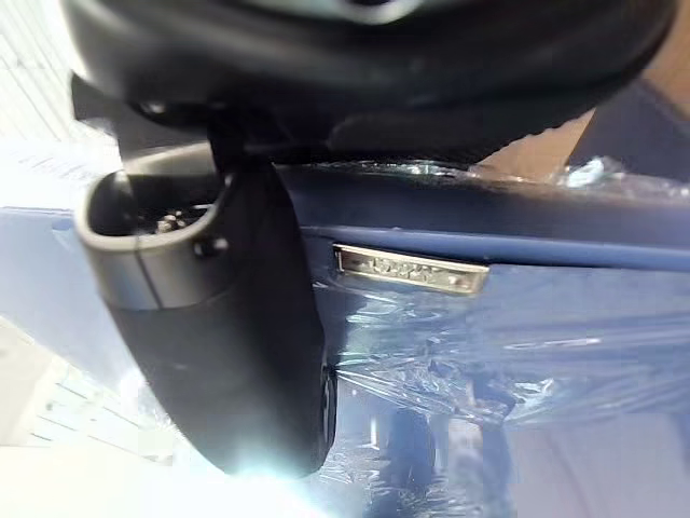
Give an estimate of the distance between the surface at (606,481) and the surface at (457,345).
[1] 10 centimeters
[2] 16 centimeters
2
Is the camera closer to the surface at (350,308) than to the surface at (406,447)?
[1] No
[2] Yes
2
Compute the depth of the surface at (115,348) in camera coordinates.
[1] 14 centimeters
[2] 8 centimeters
1
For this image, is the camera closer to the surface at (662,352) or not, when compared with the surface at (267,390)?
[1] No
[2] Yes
1
